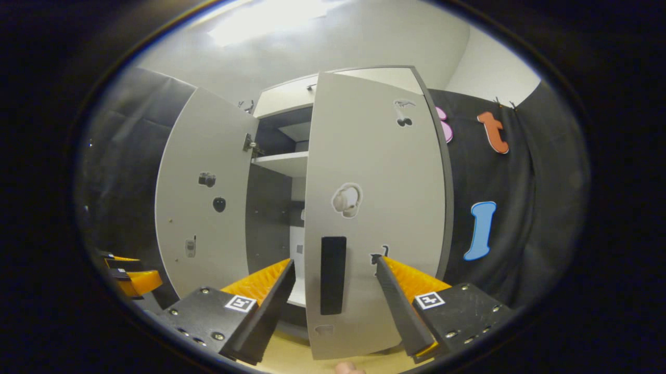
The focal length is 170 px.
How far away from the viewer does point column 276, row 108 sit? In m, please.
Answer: 0.432 meters
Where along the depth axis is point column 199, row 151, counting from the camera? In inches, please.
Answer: 10.5 inches
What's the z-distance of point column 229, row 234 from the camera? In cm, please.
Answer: 36.0 centimeters
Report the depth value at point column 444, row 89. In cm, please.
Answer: 131.1 centimeters
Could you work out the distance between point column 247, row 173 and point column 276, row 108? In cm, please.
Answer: 23.9 centimeters
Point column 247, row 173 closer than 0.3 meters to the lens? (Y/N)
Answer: N
